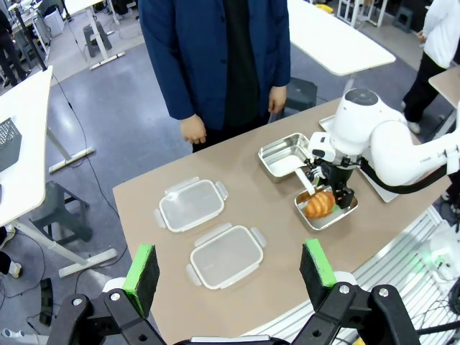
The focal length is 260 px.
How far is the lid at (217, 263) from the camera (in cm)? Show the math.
Real span ≈ 19.4 cm
Edge pixels: (197, 275), (256, 241)
Span in the image = √((256 - 197)² + (275 - 241)²) = 68 px
Distance from the camera = focal length × real span / span in the image = 260 × 19.4 / 68 = 74.2 cm
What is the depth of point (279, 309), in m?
0.625
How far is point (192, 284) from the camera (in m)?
0.670
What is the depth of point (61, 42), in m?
3.583
